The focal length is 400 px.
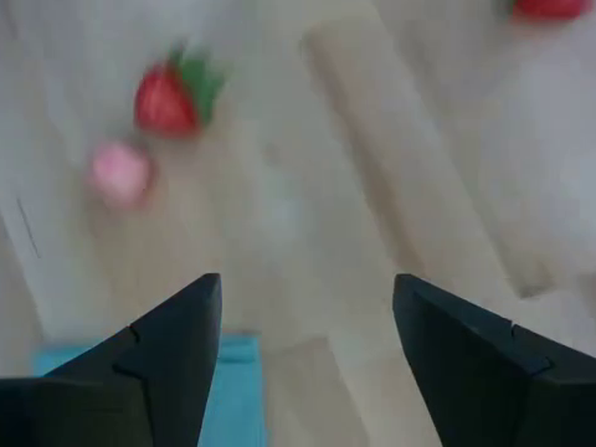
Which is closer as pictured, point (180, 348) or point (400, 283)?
point (180, 348)

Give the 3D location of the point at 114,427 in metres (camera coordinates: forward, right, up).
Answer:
(0.047, -0.022, -0.024)

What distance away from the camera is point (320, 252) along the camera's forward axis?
19.6 centimetres

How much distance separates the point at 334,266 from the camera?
195 millimetres

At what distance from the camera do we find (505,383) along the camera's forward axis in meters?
0.07

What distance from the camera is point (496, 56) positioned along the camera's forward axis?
18.7cm

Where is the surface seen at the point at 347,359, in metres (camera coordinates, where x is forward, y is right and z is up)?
(0.197, 0.023, -0.066)

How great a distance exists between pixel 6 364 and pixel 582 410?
259mm

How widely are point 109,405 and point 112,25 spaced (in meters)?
0.22

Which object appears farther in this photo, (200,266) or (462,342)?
(200,266)

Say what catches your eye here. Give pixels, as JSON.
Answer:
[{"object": "cloth", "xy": [220, 371]}]

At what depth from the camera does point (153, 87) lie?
0.18m

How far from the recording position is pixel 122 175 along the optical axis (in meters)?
0.20

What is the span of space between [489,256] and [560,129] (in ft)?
0.21

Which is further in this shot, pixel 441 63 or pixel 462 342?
pixel 441 63

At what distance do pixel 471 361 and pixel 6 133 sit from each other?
24.5 cm

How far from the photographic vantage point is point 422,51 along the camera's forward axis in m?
0.19

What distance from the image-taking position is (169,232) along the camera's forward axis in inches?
8.00
